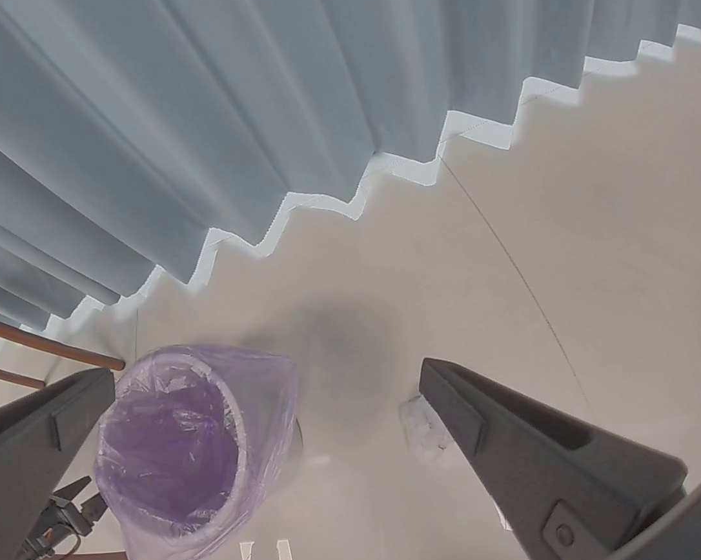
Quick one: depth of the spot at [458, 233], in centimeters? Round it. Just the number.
59

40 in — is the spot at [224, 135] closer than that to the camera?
yes

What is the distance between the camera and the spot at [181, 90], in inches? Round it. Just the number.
15

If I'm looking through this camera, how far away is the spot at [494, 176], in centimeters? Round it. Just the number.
61

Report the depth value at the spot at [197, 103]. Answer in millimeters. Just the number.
407

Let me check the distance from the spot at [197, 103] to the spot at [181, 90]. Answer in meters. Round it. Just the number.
0.04

